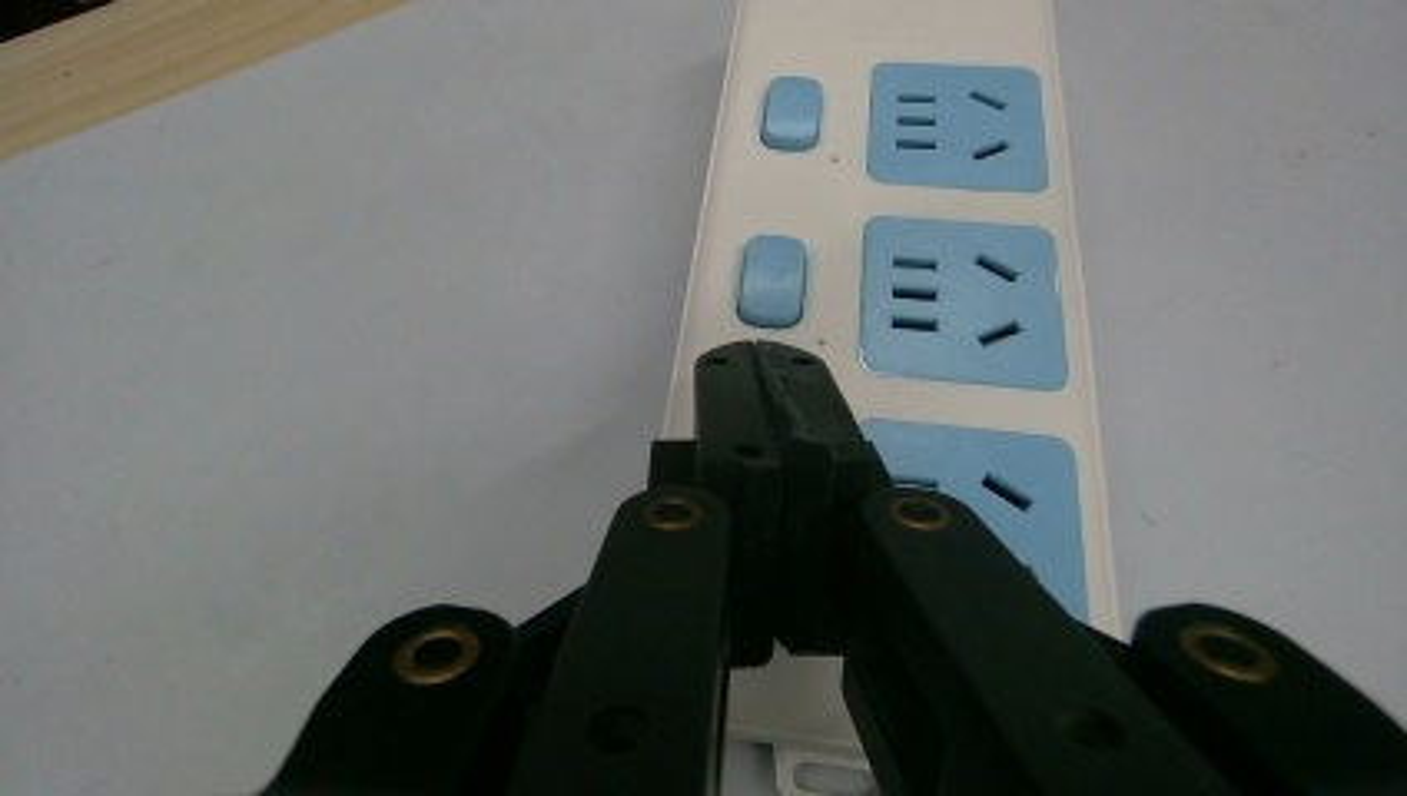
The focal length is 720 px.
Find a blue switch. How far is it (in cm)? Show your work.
Pixel: (771, 280)
Edges: (741, 281), (804, 281)
Size in pixels = 804 - 741 = 63 px
Physical size ≈ 1.1 cm
Distance from the camera = focal length × physical size / size in pixels = 720 × 1.1 / 63 = 12.6 cm
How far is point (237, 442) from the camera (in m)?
0.16
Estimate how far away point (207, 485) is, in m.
0.15
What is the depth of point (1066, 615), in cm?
6.1
